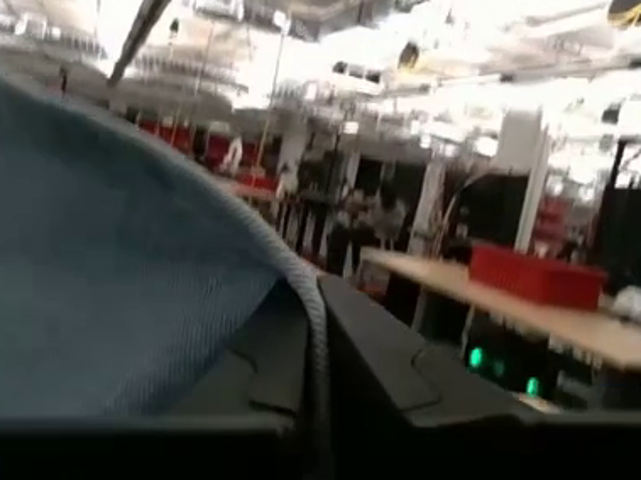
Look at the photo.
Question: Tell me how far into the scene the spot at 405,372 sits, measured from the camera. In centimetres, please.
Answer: 7.0 cm from the camera.

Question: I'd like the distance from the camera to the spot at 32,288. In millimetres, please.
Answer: Maybe 131 mm.

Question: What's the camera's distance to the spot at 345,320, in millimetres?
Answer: About 86 mm from the camera.

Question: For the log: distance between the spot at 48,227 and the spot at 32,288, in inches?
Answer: Around 0.6 in.

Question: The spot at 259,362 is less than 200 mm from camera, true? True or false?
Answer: true

